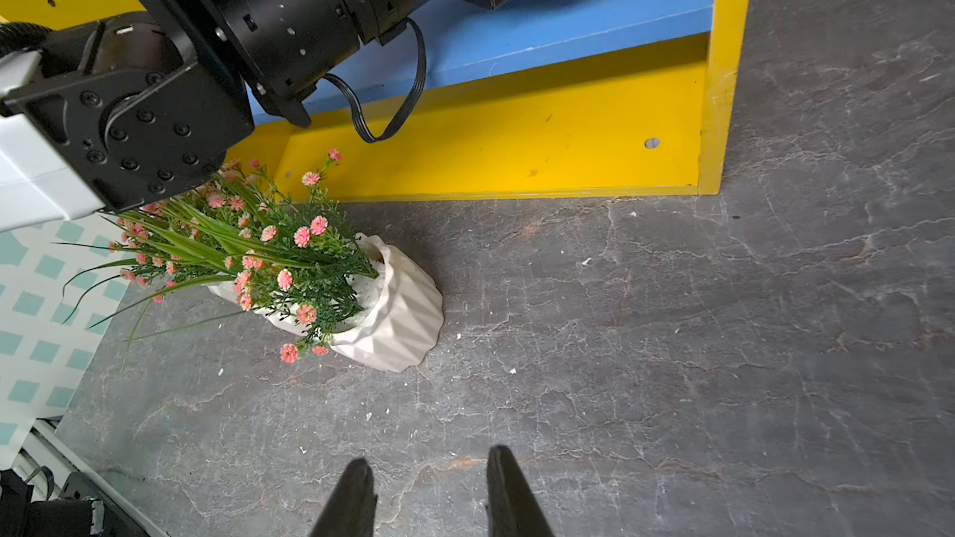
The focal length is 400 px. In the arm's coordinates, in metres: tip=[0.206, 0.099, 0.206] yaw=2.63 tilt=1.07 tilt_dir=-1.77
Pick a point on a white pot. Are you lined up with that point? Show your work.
White pot: at (392, 338)
Spot straight below the gripper: (578, 505)
Error right in the image ≈ -0.106 m
Error up in the image ≈ 0.101 m
Image right, in the arm's axes = (cos(yaw), sin(yaw)) = (cos(2.63), sin(2.63)) = (-0.872, 0.490)
Image up, in the arm's axes = (-sin(yaw), cos(yaw)) = (-0.490, -0.872)
Move = error right · image right + error up · image up = -0.106 · (-0.872, 0.490) + 0.101 · (-0.490, -0.872) = (0.043, -0.140) m
Goal = tip + move = (0.206, 0.099) + (0.043, -0.140) = (0.249, -0.041) m
Distance to move = √(0.043² + (-0.140)²) = 0.146 m
Lined up (within 0.02 m)? 0.146 ≥ 0.02, so no
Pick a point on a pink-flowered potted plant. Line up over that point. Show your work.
Pink-flowered potted plant: at (229, 236)
Spot straight below the gripper: (578, 505)
Error right in the image ≈ -0.164 m
Error up in the image ≈ 0.139 m
Image right, in the arm's axes = (cos(yaw), sin(yaw)) = (cos(2.63), sin(2.63)) = (-0.872, 0.490)
Image up, in the arm's axes = (-sin(yaw), cos(yaw)) = (-0.490, -0.872)
Move = error right · image right + error up · image up = -0.164 · (-0.872, 0.490) + 0.139 · (-0.490, -0.872) = (0.075, -0.202) m
Goal = tip + move = (0.206, 0.099) + (0.075, -0.202) = (0.281, -0.103) m
Distance to move = √(0.075² + (-0.202)²) = 0.215 m
Lined up already (within 0.02 m)? 0.215 ≥ 0.02, so no
